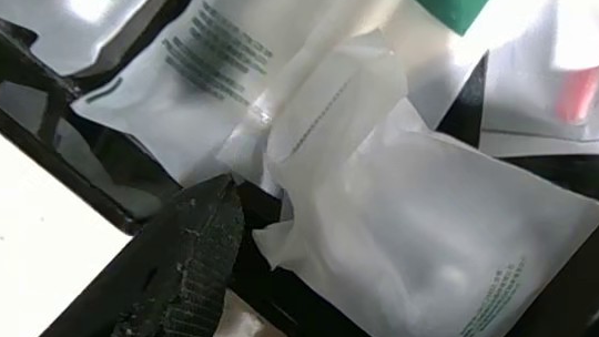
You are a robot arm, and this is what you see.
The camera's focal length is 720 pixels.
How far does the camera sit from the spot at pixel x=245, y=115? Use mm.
It's 185 millimeters away.
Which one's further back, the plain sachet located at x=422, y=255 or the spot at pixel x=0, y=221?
The spot at pixel x=0, y=221.
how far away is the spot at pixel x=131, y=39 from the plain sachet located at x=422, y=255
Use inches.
They're about 3.6 inches apart.
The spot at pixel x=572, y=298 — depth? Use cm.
Somewhere near 19.4 centimeters.
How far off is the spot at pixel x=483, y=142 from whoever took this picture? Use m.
The spot at pixel x=483, y=142 sits about 0.188 meters away.
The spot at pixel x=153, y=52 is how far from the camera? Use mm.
Roughly 185 millimeters from the viewpoint.
